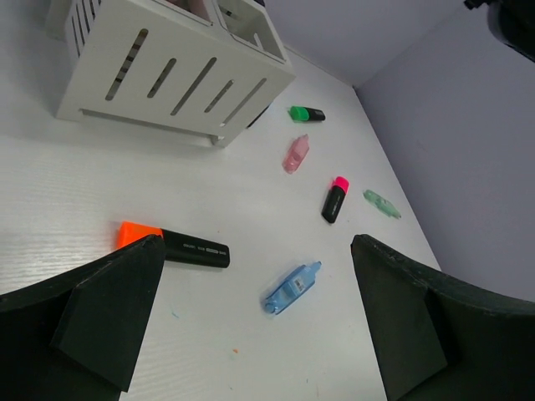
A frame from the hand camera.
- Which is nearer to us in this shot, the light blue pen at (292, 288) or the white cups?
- The white cups.
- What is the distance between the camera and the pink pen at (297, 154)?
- About 0.503 meters.
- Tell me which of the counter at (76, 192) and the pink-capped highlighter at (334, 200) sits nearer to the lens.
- The counter.
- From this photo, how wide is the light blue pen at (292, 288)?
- About 0.027 meters.
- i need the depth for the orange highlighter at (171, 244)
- About 0.279 meters.
